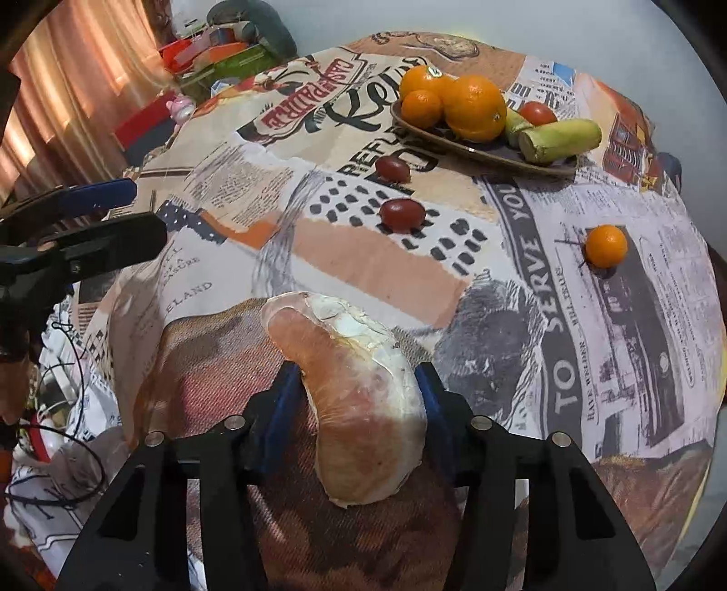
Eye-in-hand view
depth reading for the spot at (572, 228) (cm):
15.7
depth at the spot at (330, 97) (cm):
31.0
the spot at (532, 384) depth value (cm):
11.2
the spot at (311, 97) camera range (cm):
30.0
